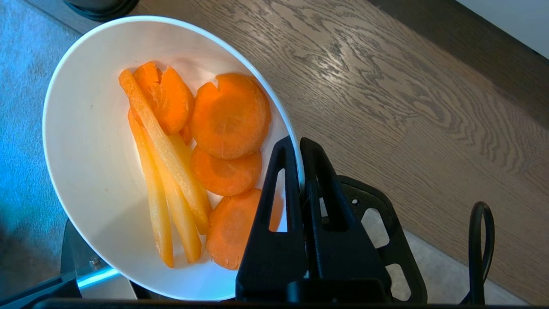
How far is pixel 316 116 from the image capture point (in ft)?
2.26

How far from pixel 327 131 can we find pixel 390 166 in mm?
187

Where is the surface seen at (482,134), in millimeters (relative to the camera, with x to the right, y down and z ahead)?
(513, -52, 668)

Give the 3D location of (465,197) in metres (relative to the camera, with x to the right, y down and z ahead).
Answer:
(0.495, 0.107, 0.704)

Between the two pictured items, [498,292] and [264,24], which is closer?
[264,24]

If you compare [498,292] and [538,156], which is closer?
[538,156]

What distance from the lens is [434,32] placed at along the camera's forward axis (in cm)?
63.8

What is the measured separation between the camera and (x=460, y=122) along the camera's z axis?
0.67 meters

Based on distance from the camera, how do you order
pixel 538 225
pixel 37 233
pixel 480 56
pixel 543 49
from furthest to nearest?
pixel 37 233
pixel 538 225
pixel 480 56
pixel 543 49

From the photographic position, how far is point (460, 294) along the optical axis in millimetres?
756

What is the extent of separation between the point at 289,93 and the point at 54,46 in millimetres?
623

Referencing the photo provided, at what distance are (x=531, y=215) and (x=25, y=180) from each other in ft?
4.56

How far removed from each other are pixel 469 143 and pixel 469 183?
0.336 ft

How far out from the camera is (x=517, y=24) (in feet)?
1.79

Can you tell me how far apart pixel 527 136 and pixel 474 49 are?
251 mm

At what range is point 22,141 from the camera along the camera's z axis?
2.514 ft

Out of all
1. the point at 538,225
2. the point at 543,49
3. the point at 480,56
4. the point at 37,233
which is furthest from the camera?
the point at 37,233

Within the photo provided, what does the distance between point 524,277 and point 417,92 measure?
1.944ft

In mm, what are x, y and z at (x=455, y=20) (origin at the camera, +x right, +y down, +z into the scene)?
(418, -312, 625)

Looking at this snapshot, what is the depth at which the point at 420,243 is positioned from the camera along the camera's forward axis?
2.426 feet

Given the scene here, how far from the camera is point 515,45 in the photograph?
622mm

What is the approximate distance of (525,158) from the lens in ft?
2.20

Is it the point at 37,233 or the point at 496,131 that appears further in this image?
the point at 37,233
